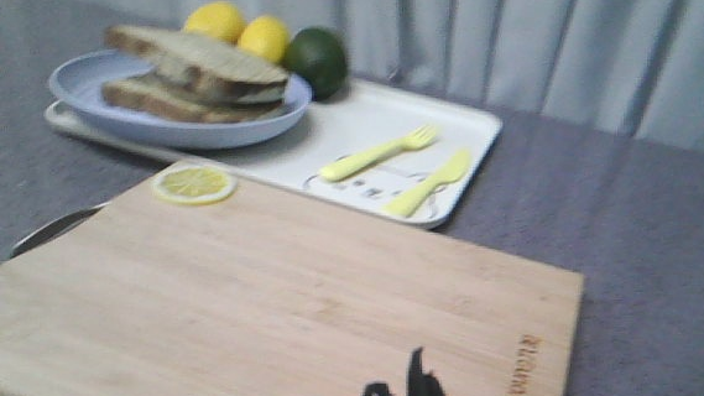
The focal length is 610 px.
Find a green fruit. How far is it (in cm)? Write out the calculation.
Position in the image: (314, 55)
Edge pixels: (296, 35), (342, 85)
Size in pixels = sqrt((342 - 296)**2 + (85 - 35)**2) = 68 px
Actual size ~ 7.2 cm
Depth = focal length * actual size / size in pixels = 610 * 7.2 / 68 = 64.6 cm
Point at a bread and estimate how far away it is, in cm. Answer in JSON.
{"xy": [196, 63], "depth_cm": 52.1}
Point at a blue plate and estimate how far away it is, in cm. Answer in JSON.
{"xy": [76, 82], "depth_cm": 56.4}
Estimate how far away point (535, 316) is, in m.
0.38
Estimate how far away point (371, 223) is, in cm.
44.8
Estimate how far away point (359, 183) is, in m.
0.53
